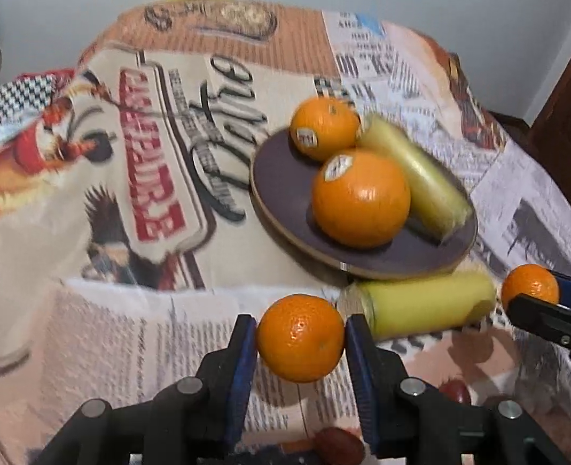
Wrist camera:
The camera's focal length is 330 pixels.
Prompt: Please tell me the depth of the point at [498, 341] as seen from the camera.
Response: About 20.1 cm.

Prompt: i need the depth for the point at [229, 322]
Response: About 18.6 cm.

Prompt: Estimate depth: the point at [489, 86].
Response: Approximately 152.6 cm.

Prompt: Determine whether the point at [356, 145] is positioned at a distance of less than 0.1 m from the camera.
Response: No

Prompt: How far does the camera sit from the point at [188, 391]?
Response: Estimated at 7.3 cm.

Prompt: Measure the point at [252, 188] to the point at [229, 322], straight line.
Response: They're about 10.9 cm apart.

